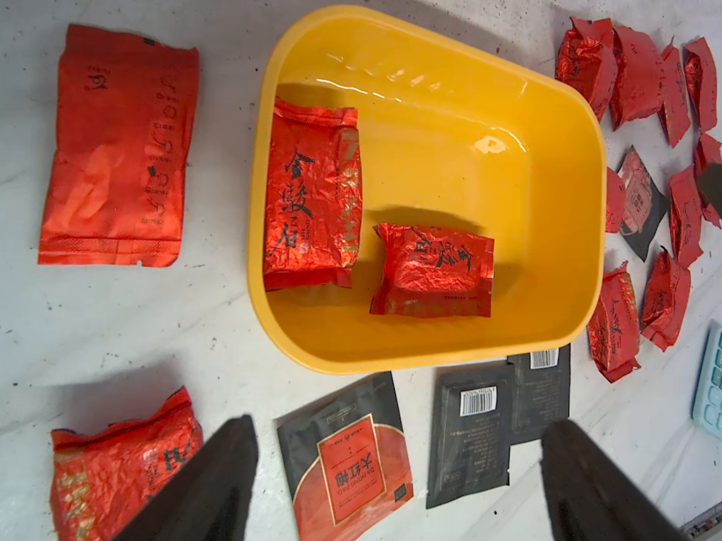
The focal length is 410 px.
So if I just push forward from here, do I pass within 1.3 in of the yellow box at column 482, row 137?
no
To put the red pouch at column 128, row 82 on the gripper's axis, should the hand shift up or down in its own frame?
up
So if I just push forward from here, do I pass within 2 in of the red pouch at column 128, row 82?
no
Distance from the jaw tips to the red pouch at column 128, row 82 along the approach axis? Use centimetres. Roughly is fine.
13 cm
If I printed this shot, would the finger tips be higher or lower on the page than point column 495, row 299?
lower
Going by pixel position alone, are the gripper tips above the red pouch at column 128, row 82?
no
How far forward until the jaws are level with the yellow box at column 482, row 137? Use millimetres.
246 mm
